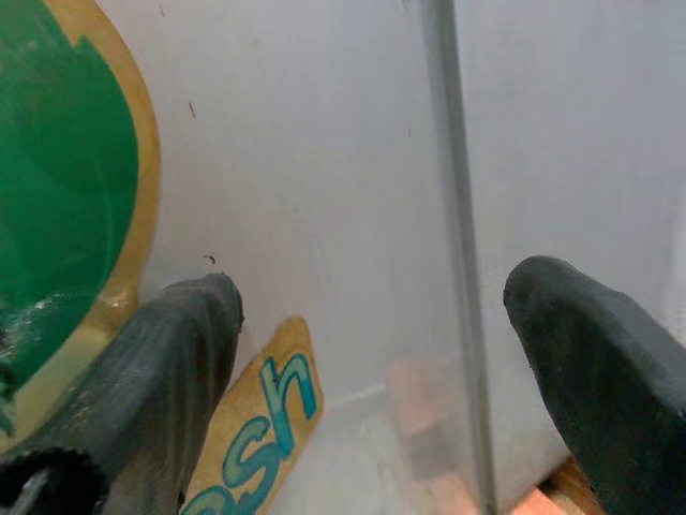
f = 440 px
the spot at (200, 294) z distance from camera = 3.3 inches
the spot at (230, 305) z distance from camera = 3.7 inches
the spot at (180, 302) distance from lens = 3.1 inches
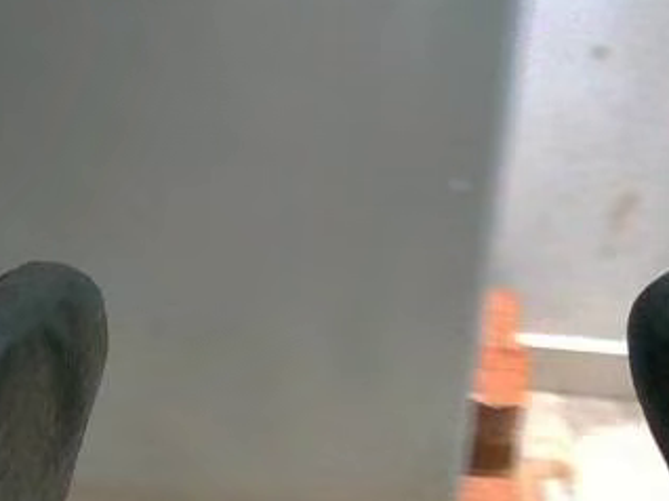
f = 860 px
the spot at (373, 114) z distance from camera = 18.3 inches
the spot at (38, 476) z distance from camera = 3.1 inches
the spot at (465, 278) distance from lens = 20.7 inches
